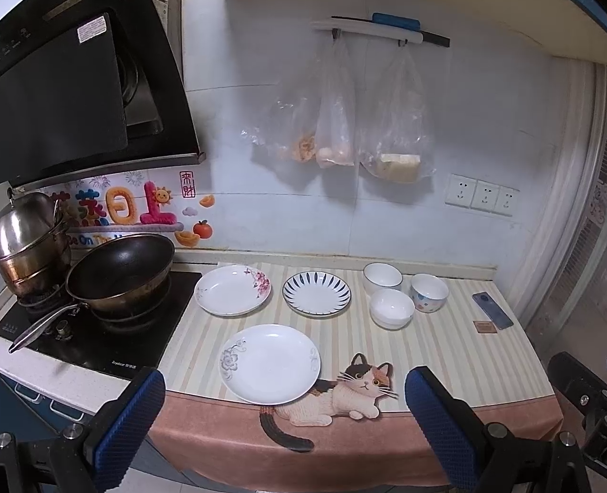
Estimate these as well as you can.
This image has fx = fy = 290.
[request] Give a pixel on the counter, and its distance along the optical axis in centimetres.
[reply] [449, 354], 59.2 cm
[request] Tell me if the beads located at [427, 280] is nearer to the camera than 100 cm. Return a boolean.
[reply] I can't tell, because I don't see any beads.
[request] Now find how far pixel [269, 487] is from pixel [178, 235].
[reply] 73.2 cm.
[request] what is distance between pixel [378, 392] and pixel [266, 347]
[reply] 25.7 cm.
